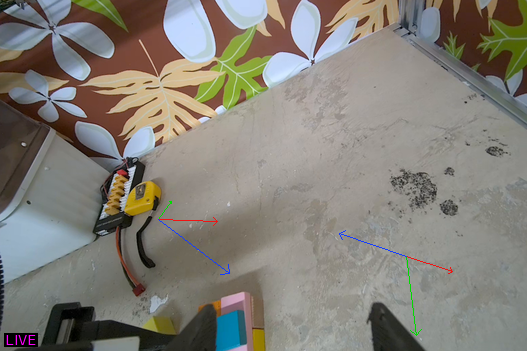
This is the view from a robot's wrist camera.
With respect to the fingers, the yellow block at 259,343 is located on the left.
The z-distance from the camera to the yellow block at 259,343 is 0.249 m.
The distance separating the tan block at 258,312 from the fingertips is 0.194 m.
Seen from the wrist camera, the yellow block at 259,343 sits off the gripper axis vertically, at 0.168 m down.
